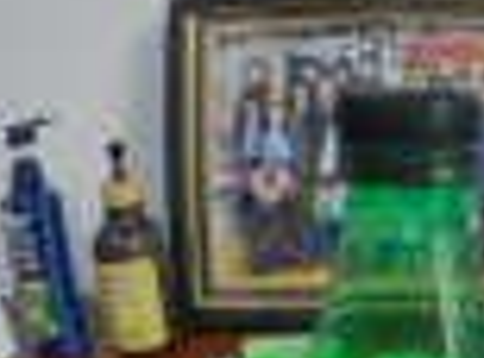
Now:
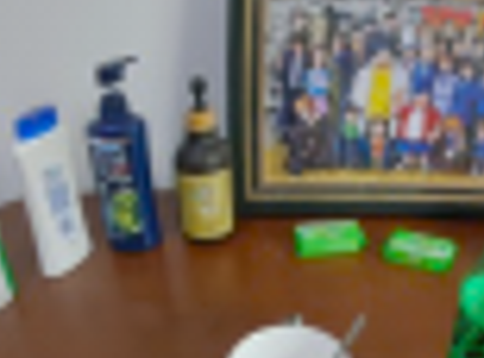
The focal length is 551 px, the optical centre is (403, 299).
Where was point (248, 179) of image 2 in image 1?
[195, 278]
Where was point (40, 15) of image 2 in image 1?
out of view
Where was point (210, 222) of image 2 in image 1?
[135, 329]
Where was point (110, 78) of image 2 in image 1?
[20, 140]
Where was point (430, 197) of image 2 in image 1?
hidden
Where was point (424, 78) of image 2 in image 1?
hidden
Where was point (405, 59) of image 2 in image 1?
hidden
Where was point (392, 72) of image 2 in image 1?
hidden
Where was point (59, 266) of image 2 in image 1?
out of view
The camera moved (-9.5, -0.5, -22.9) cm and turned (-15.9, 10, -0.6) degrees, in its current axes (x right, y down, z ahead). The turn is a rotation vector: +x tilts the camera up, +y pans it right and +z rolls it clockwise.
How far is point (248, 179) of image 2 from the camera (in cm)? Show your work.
Match in image 1: (195, 278)
Lens distortion: too large to triangulate
Estimated depth ≈ 69.6 cm
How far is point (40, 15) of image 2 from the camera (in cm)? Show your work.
Match in image 1: out of view, so can't triangulate
Estimated depth ≈ 56.3 cm
